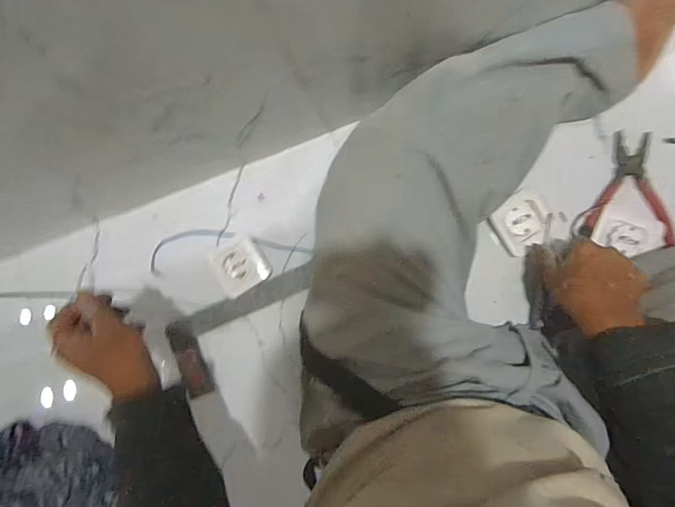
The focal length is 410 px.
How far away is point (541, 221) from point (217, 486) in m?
0.533

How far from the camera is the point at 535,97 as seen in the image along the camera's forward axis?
1.483 ft

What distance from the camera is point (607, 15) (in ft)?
1.509

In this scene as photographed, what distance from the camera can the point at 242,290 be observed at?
24.81 inches

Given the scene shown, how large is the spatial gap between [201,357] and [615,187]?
662mm

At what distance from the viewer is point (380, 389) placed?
1.389 feet

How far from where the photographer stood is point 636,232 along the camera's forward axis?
53.6 cm

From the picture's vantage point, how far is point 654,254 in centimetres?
51.6

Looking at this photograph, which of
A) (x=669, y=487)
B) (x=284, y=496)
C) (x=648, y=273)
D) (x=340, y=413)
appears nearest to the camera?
(x=669, y=487)

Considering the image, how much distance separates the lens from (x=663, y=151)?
0.535 metres

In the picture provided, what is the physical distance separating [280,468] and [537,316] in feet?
1.438

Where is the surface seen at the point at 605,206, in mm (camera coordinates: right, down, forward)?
(367, -65, 550)

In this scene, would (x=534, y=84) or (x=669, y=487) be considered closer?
(x=669, y=487)

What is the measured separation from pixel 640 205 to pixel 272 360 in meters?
0.572

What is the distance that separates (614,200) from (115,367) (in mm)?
652

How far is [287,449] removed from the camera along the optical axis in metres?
0.622

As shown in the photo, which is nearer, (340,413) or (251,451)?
(340,413)

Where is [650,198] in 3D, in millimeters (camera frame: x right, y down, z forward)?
(423, -74, 542)

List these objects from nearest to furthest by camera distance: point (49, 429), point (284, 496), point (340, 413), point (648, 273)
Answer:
point (340, 413) → point (648, 273) → point (284, 496) → point (49, 429)

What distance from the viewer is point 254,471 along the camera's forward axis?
2.060ft

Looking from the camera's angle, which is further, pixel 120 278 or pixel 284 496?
pixel 120 278

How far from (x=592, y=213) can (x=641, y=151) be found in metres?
0.102

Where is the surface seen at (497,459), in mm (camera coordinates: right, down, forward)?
(131, 168, 331)
